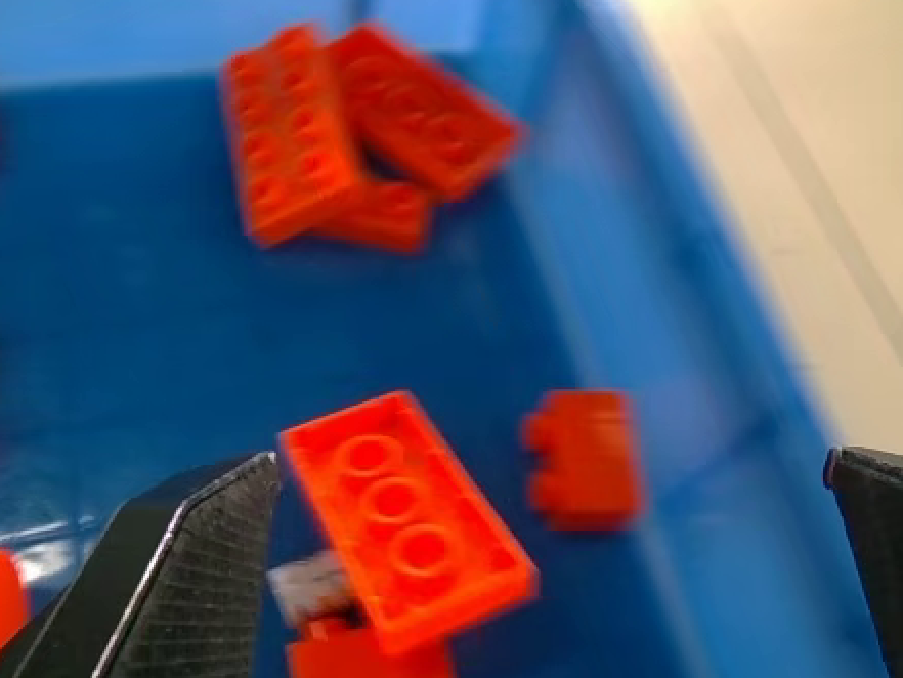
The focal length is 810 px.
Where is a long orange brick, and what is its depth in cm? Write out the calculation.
Location: (406, 523)
Endpoints: (335, 552), (474, 482)
Size in the image = √((474 − 335)² + (552 − 482)²) = 156 px
Real size ≈ 3.0 cm
Depth = focal length × real size ÷ size in the image = 810 × 3.0 ÷ 156 = 15.6 cm
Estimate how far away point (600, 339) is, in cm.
18.6
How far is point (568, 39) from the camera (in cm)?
18.4
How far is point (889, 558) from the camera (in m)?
0.086
